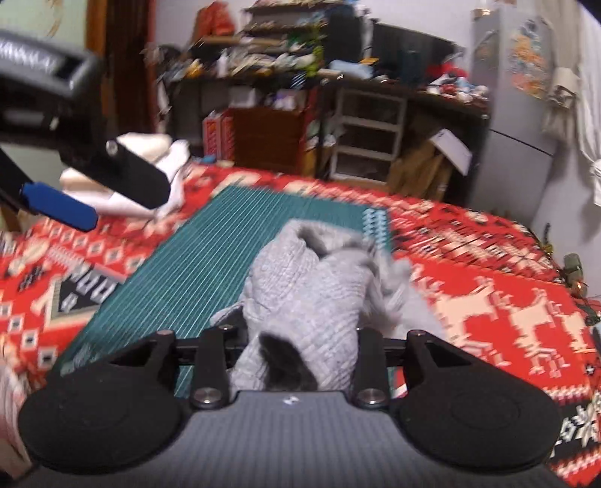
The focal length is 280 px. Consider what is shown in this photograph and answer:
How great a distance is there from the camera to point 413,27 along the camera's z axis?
53.17 inches

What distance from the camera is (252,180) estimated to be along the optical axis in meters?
0.547

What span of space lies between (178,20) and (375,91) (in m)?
1.767

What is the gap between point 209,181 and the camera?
53.7 centimetres

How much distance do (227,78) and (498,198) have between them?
6.257 feet

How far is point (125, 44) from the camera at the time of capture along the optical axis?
5.134ft

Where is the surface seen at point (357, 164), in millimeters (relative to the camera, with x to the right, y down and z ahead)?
(467, -569, 1872)

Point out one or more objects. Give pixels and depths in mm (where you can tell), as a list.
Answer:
- grey knitted garment [311,285]
- red patterned table cover [488,300]
- teal mat [225,240]: 368 mm

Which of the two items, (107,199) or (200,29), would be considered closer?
(107,199)

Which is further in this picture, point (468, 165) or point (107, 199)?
point (468, 165)

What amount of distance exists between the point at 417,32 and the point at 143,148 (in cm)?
192.9

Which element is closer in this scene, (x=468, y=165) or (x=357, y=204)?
(x=357, y=204)

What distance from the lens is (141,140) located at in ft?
1.655

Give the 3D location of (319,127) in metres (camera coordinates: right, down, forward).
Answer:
(0.163, -0.693, 1.521)

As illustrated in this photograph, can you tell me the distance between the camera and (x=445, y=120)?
1.399 meters

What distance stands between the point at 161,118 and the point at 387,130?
161.6cm

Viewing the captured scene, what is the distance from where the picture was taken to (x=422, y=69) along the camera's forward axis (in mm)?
1173

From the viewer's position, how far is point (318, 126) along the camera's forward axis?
5.166 feet
